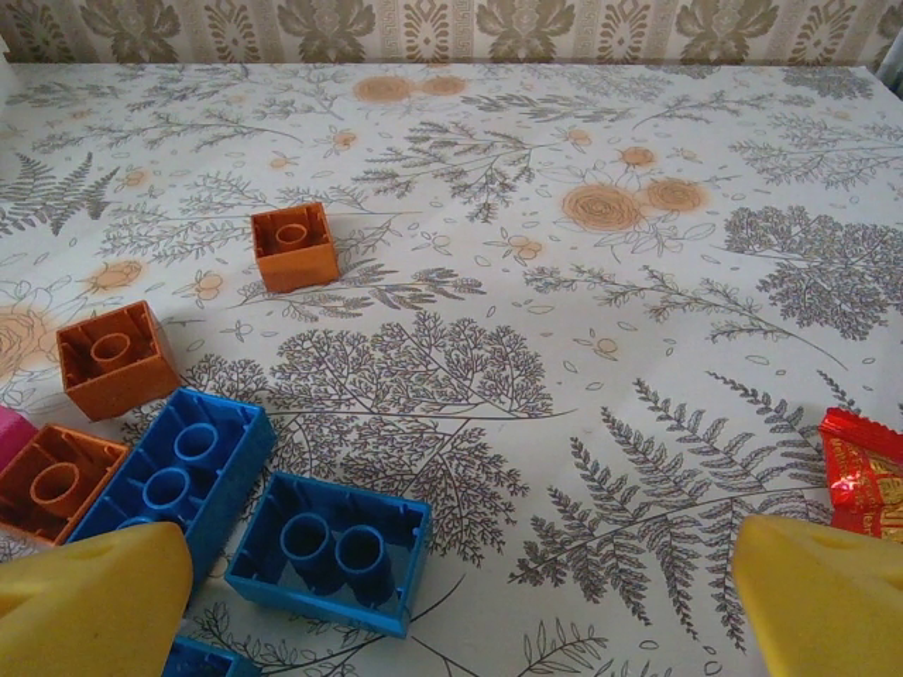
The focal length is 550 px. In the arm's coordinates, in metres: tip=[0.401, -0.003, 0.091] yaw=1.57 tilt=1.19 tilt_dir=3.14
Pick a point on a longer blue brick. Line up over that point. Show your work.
Longer blue brick: pixel (177, 473)
Spot straight below the gripper: (463, 659)
Gap right in the image ≈ -0.084 m
Gap up in the image ≈ 0.045 m
Image right, in the arm's axes = (cos(yaw), sin(yaw)) = (cos(1.57), sin(1.57)) = (0.001, 1.000)
Image up, in the arm's axes = (-sin(yaw), cos(yaw)) = (-1.000, 0.001)
Move = gap right × image right + gap up × image up = -0.084 × (0.001, 1.000) + 0.045 × (-1.000, 0.001) = (-0.045, -0.084) m
New position = tip + move = (0.401, -0.003) + (-0.045, -0.084) = (0.356, -0.087) m
Length of the move = √((-0.045)² + (-0.084)²) = 0.095 m
Lined up before the move (within 0.02 m)? 0.095 ≥ 0.02, so no
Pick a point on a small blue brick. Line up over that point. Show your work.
Small blue brick: pixel (332, 552)
Spot straight below the gripper: (463, 659)
Gap right in the image ≈ -0.035 m
Gap up in the image ≈ 0.023 m
Image right, in the arm's axes = (cos(yaw), sin(yaw)) = (cos(1.57), sin(1.57)) = (0.001, 1.000)
Image up, in the arm's axes = (-sin(yaw), cos(yaw)) = (-1.000, 0.001)
Move = gap right × image right + gap up × image up = -0.035 × (0.001, 1.000) + 0.023 × (-1.000, 0.001) = (-0.023, -0.035) m
New position = tip + move = (0.401, -0.003) + (-0.023, -0.035) = (0.378, -0.038) m
Length of the move = √((-0.023)² + (-0.035)²) = 0.042 m
Lined up before the move (within 0.02 m)? 0.042 ≥ 0.02, so no
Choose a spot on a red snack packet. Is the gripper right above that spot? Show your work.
Red snack packet: pixel (864, 473)
Spot straight below the gripper: (463, 659)
Gap right in the image ≈ 0.121 m
Gap up in the image ≈ 0.042 m
Image right, in the arm's axes = (cos(yaw), sin(yaw)) = (cos(1.57), sin(1.57)) = (0.001, 1.000)
Image up, in the arm's axes = (-sin(yaw), cos(yaw)) = (-1.000, 0.001)
Move = gap right × image right + gap up × image up = 0.121 × (0.001, 1.000) + 0.042 × (-1.000, 0.001) = (-0.042, 0.121) m
New position = tip + move = (0.401, -0.003) + (-0.042, 0.121) = (0.359, 0.118) m
Length of the move = √((-0.042)² + 0.121²) = 0.128 m
Lined up (within 0.02 m)? 0.128 ≥ 0.02, so no
